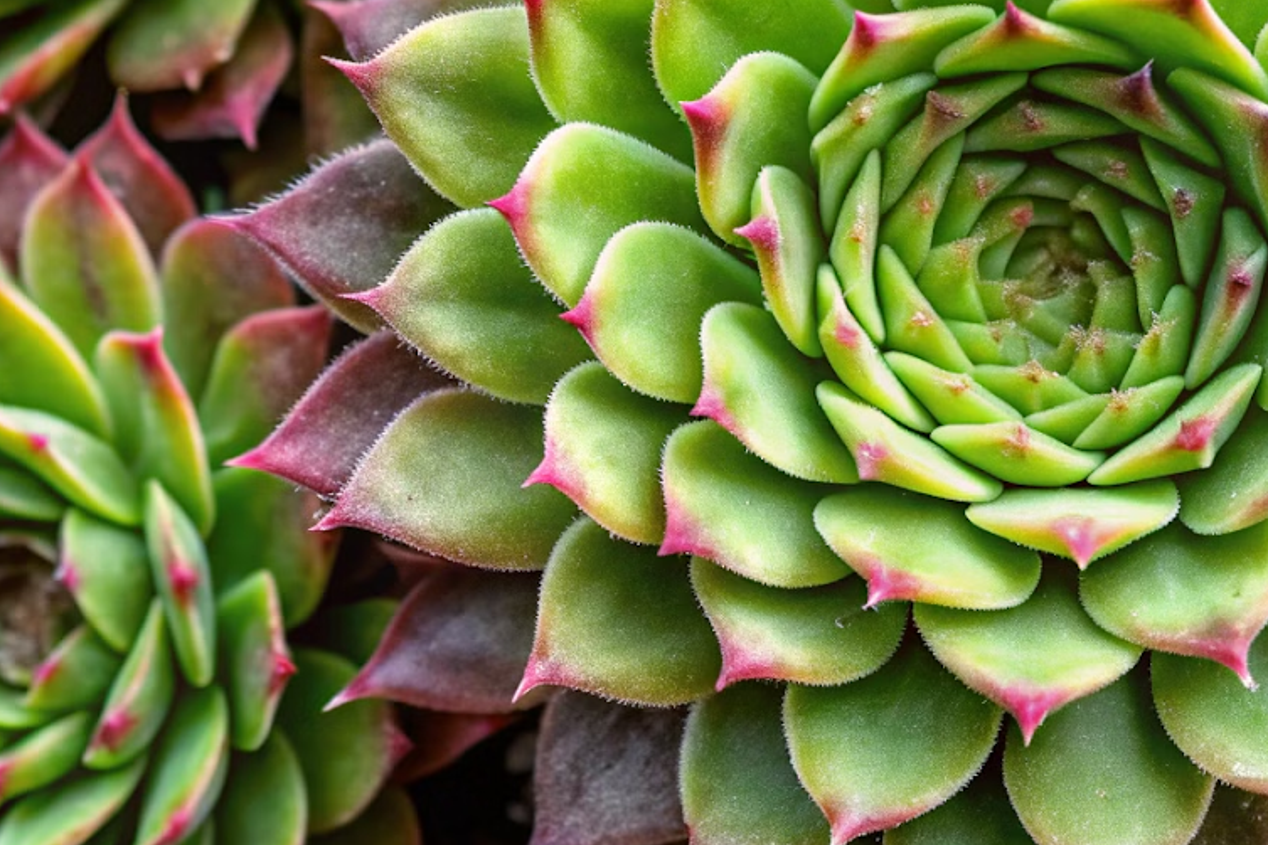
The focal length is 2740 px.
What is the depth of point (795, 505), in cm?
18.9
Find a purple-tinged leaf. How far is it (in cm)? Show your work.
Pixel: (347, 224)
Opposite edges: (277, 258), (431, 187)
Size in the image = √((431 - 277)² + (258 - 187)²) = 170 px
True size ≈ 1.2 cm
Distance = focal length · true size / size in the image = 2740 · 1.2 / 170 = 19.3 cm
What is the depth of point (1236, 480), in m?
0.187
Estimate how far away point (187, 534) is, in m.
0.220
